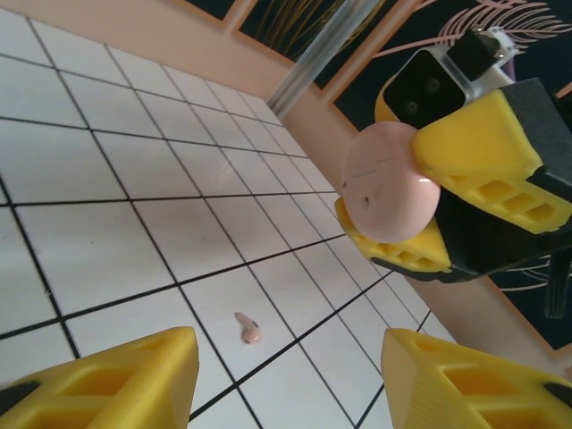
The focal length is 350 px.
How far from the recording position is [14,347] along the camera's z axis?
20.8cm

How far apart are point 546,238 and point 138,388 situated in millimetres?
172

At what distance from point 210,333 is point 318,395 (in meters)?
0.126

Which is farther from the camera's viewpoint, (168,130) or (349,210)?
(168,130)

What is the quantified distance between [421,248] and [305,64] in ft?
2.463

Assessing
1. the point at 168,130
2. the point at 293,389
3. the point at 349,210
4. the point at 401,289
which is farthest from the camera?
the point at 401,289

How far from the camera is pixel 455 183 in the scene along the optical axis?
0.401 feet

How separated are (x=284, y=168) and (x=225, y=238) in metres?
0.286

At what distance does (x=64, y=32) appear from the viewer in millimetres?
471

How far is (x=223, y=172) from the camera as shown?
50.2 cm

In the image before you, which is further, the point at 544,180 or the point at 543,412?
the point at 544,180

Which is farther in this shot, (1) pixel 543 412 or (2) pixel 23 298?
(2) pixel 23 298

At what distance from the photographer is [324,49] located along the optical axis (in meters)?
0.804

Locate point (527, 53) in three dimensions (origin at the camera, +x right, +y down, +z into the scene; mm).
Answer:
(436, -292, 626)

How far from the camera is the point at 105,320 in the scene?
10.02 inches

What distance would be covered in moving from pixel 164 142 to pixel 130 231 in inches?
6.73

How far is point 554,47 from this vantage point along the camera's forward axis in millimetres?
608

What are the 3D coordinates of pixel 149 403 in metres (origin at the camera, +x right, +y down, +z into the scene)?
(-0.023, 0.033, 0.061)

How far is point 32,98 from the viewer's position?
0.351 meters

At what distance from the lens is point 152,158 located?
0.416 m

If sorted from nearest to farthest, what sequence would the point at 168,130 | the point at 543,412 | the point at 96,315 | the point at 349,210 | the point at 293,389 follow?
1. the point at 543,412
2. the point at 349,210
3. the point at 96,315
4. the point at 293,389
5. the point at 168,130

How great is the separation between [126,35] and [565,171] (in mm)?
591

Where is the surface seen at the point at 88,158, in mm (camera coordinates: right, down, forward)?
(-195, -57, 348)
